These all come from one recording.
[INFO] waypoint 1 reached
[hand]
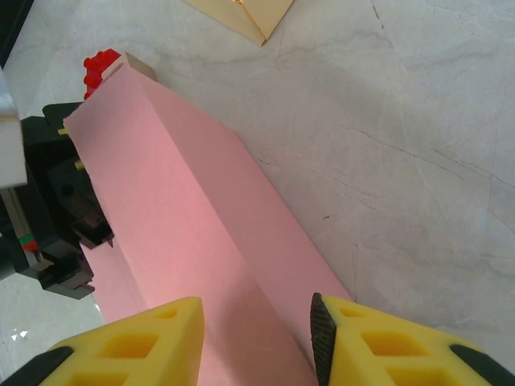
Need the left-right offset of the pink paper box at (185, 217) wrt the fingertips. 2.3 cm left
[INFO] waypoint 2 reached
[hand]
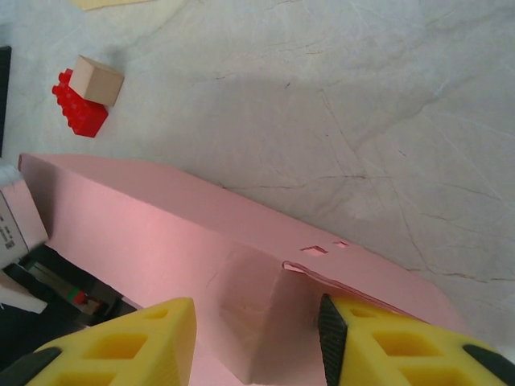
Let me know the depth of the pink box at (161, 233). 11.5 cm
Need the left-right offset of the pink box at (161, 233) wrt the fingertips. 3.5 cm left
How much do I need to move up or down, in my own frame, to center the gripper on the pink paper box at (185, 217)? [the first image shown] 2.1 cm up
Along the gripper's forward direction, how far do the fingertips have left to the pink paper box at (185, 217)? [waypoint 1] 2.0 cm
